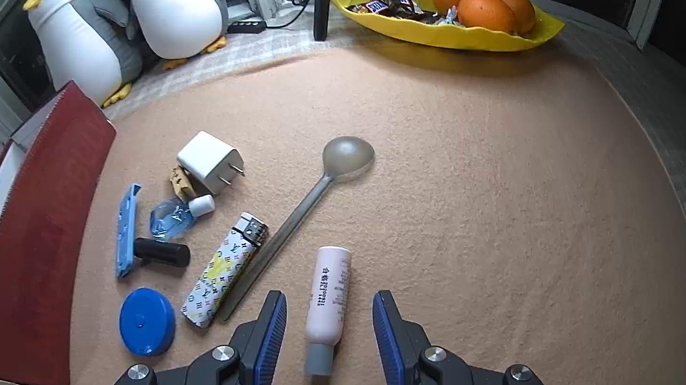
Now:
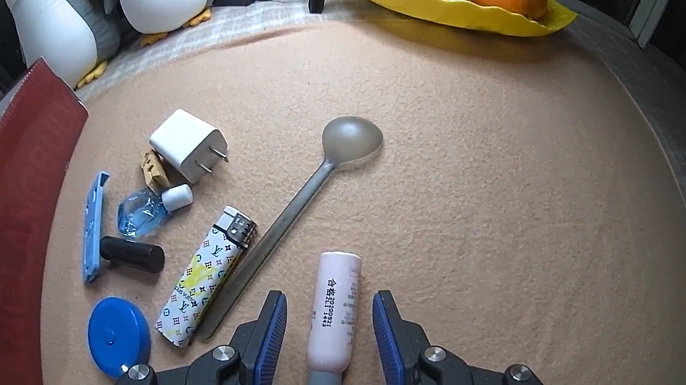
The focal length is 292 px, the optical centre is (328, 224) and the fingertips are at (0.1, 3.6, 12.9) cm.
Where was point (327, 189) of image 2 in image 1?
[326, 197]
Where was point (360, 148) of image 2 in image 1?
[355, 163]
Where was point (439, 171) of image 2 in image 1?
[422, 180]
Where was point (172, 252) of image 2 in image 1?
[196, 250]
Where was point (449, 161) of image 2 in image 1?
[432, 171]
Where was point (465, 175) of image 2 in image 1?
[446, 183]
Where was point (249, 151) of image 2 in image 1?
[262, 167]
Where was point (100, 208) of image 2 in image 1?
[133, 215]
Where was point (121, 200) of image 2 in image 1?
[151, 207]
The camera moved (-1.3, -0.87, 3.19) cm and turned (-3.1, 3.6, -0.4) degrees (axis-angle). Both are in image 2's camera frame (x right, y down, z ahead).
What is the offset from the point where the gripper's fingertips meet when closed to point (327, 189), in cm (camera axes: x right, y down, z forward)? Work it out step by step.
In image 1: (326, 197)
Lens distortion: small
Corrected for the turn = (326, 197) rotated by (3.1, -3.6, 0.4) degrees = (308, 181)
Parallax in x = 308 - 327 = -19 px
Pixels from centre = 308 - 328 = -20 px
Depth = (focal length * move right - pixels from centre * move ahead) / parallax = (292 * (-1.3) - (-20) * 3.19) / (-19) = (-379.6 - (-63.8)) / (-19) = -315.8 / (-19) = 16.6 cm
Right of the camera = (x - centre x) * depth / focal length = (327 - 328) * 16.6 / 292 = -0.1 cm
Down from the camera = (y - centre y) * depth / focal length = (189 - 224) * 16.6 / 292 = -2.0 cm
From the fingertips = (right, down, depth) - fingertips = (-0.1, -2.0, 16.6) - (0.1, 3.6, 12.9) = (-0.2, -5.6, 3.7) cm
Between the fingers? no
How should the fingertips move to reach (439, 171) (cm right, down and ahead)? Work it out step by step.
In image 1: (422, 180)
Lens distortion: small
Corrected for the turn = (422, 180) rotated by (3.1, -3.6, 0.4) degrees = (403, 165)
Parallax in x = 403 - 439 = -36 px
Pixels from centre = 403 - 328 = 75 px
Depth = (focal length * move right - pixels from centre * move ahead) / parallax = (292 * (-1.3) - 75 * 3.19) / (-36) = (-379.6 - 239.25) / (-36) = -618.85 / (-36) = 17.2 cm
Right of the camera ≈ 7.0 cm
Down from the camera ≈ -3.3 cm
From the fingertips = (right, down, depth) - fingertips = (7.0, -3.3, 17.2) - (0.1, 3.6, 12.9) = (6.9, -6.9, 4.3) cm
Between the fingers? no
